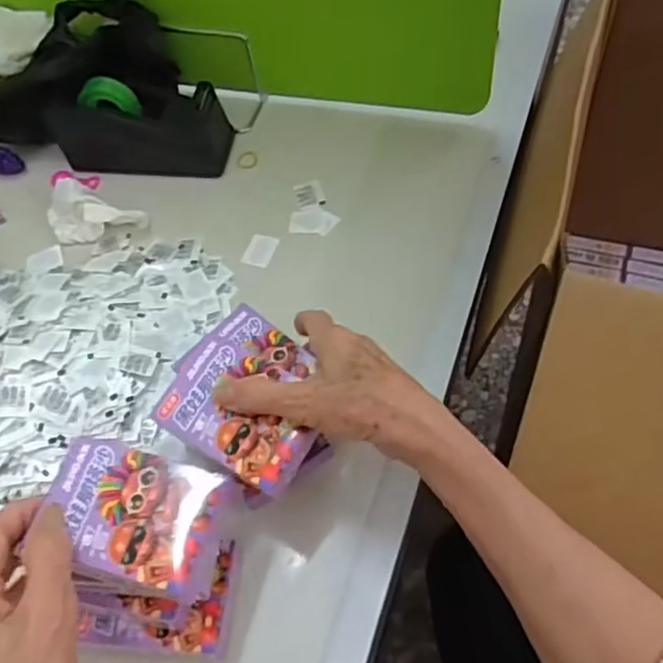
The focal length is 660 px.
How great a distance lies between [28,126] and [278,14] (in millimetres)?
319

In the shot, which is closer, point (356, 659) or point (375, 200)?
point (356, 659)

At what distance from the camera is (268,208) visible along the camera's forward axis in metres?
0.578

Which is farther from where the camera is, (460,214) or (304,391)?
(460,214)

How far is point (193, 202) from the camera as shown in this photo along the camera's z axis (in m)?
0.594

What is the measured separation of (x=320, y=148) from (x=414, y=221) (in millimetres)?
125

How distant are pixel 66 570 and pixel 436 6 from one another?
2.005ft

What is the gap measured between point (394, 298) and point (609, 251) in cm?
40.9

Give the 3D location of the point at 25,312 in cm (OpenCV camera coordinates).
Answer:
(-23.4, -1.5, 50.3)

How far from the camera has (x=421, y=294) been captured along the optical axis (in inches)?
20.31

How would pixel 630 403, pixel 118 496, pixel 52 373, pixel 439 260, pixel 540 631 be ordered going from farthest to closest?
pixel 439 260, pixel 52 373, pixel 630 403, pixel 118 496, pixel 540 631

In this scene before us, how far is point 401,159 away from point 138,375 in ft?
0.983

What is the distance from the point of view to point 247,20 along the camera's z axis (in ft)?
2.527

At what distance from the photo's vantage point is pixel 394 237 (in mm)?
551

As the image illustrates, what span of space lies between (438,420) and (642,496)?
0.156 meters

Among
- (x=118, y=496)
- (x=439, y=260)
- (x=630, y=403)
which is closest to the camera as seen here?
(x=118, y=496)

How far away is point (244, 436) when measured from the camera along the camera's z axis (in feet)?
1.244

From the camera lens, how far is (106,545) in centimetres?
34.4

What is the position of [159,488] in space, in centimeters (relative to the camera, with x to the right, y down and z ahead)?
(-9.4, 8.6, 35.9)

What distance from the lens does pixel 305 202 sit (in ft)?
1.889

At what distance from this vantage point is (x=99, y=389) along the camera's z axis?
0.474 metres

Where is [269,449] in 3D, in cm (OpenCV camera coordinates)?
(-3.5, 6.7, 37.3)

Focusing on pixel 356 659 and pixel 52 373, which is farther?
pixel 52 373
